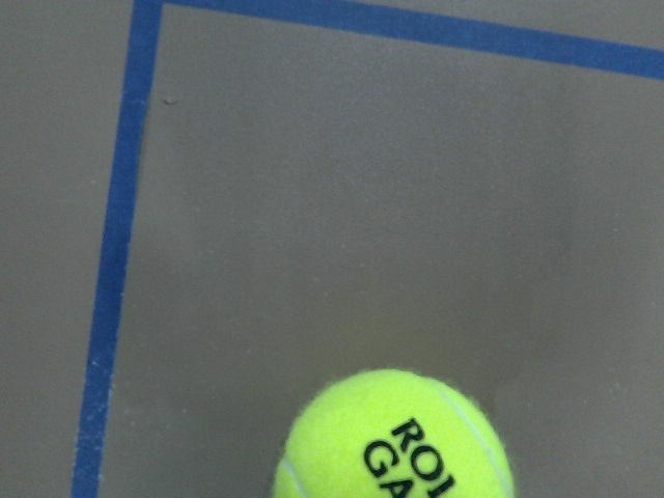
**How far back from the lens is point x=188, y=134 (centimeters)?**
roughly 16.7 cm

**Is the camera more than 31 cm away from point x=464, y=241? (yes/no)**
no

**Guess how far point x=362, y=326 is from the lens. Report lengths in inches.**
roughly 6.8 in

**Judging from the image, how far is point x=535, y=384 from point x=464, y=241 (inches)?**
roughly 2.4 in

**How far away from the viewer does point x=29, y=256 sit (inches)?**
roughly 6.7 in

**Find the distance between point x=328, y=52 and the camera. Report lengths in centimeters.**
roughly 16.6 cm

